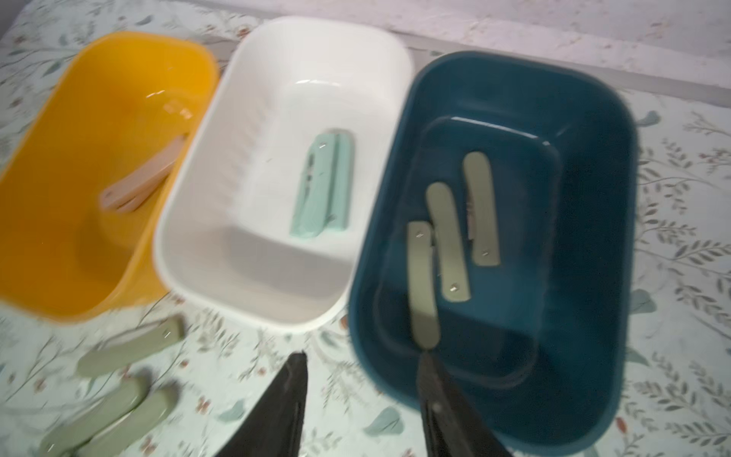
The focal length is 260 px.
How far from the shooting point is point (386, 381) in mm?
157

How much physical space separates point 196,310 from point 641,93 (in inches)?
19.16

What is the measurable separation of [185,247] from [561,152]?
1.148ft

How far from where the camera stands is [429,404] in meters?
0.081

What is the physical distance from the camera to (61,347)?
254 mm

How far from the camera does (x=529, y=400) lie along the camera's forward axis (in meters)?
0.185

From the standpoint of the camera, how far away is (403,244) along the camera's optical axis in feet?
0.775

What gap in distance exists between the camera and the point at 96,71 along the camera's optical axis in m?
0.272

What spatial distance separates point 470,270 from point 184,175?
25.6 cm

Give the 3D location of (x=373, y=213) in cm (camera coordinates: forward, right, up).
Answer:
(17.9, 0.8, 0.7)

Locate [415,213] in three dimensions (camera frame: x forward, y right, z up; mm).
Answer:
(242, 51, 10)

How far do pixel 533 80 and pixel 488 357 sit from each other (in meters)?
0.215

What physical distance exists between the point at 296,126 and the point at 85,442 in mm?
332

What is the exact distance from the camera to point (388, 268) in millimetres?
232

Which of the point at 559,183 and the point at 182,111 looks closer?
the point at 559,183

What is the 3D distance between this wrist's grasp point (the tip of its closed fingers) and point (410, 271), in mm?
135

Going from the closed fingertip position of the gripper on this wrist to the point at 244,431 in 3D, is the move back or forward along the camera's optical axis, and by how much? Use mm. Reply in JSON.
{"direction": "back", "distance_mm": 35}

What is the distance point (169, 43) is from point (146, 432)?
0.335 metres

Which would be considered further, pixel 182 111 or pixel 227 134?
pixel 182 111

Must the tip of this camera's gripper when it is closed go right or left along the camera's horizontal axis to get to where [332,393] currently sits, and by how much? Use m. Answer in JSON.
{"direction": "left", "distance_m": 0.026}

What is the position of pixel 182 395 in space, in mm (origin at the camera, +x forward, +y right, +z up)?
(231, -162, -145)

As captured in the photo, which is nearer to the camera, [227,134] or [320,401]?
[320,401]

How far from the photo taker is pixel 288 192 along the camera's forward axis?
10.51 inches

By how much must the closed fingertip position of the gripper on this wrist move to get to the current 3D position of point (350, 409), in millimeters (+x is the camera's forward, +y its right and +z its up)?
(120, -10, -95)

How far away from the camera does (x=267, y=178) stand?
27.3 cm
